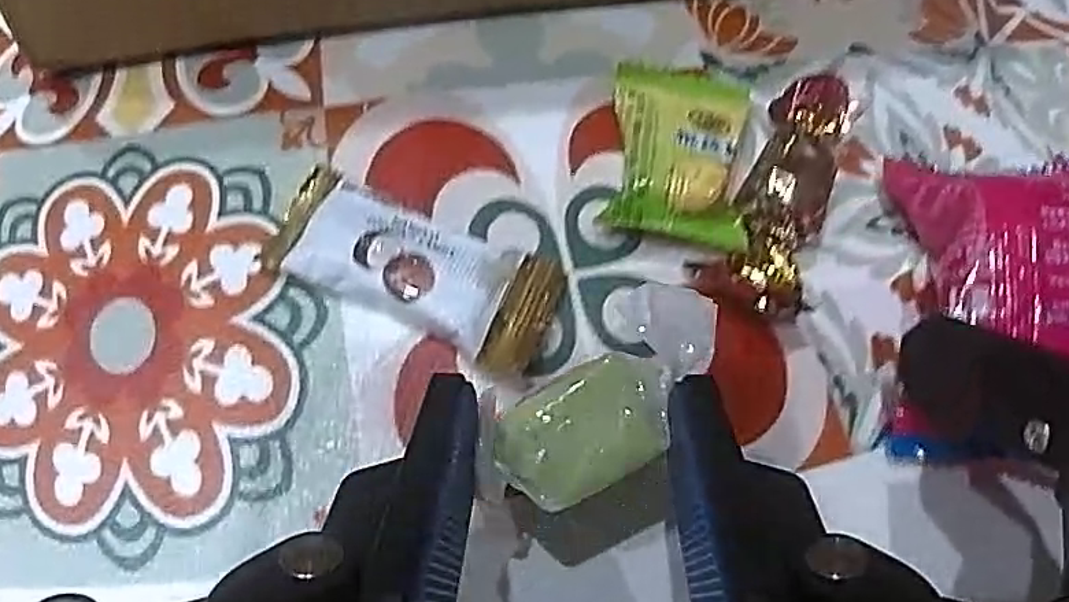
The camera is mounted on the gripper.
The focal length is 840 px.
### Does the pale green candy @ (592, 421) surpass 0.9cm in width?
Yes

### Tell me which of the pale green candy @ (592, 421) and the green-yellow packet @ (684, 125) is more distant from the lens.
green-yellow packet

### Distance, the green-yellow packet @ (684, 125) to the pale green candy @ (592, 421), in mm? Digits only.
74

